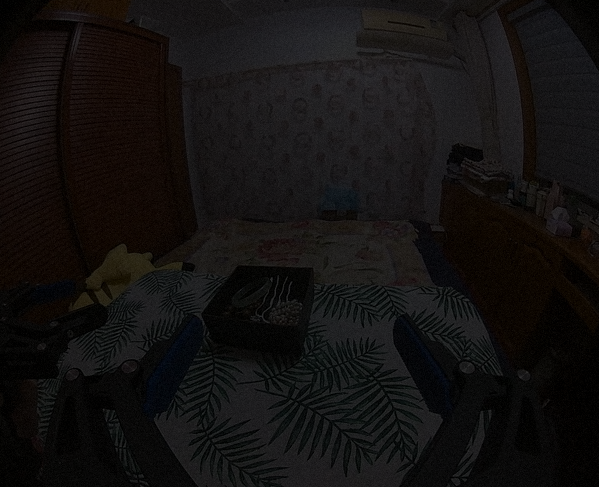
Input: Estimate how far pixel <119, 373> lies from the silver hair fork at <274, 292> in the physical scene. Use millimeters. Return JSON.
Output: {"result_mm": 304}
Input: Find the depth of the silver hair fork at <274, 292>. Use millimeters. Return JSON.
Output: {"result_mm": 356}
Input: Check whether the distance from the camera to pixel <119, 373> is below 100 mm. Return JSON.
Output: {"result": true}
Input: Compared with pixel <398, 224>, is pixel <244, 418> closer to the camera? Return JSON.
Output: {"result": true}
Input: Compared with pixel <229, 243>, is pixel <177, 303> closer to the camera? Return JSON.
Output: {"result": true}
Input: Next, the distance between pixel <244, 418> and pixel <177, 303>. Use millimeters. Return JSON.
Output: {"result_mm": 261}
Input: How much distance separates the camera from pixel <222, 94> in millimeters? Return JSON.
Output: {"result_mm": 1870}
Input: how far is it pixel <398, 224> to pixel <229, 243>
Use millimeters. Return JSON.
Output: {"result_mm": 1051}
